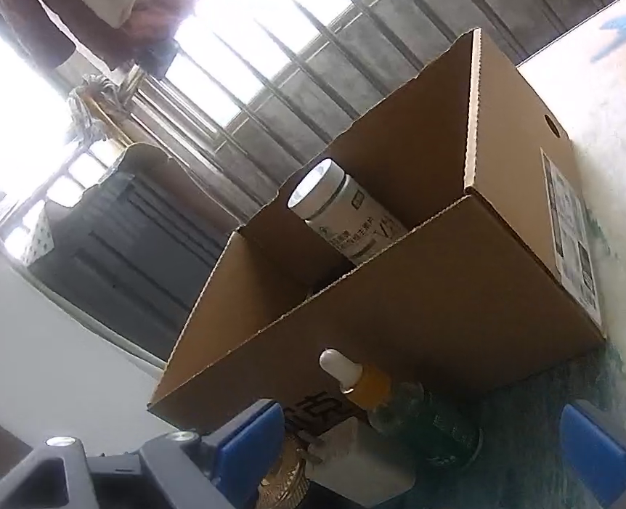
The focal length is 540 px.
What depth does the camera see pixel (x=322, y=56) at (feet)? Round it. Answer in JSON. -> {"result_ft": 6}
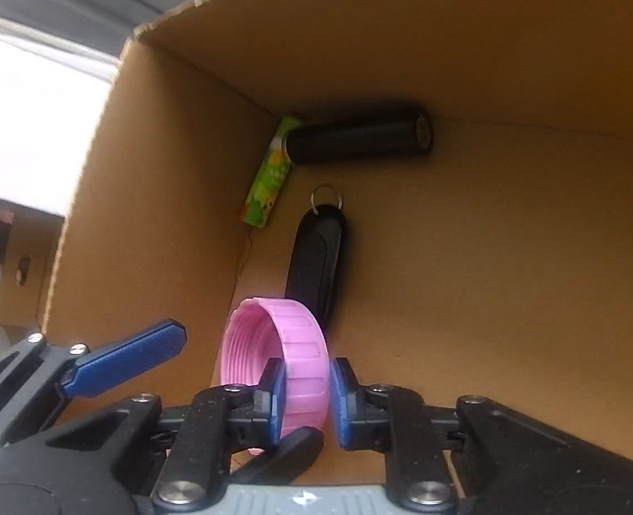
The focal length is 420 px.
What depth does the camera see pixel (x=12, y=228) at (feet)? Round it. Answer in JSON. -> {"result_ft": 3}
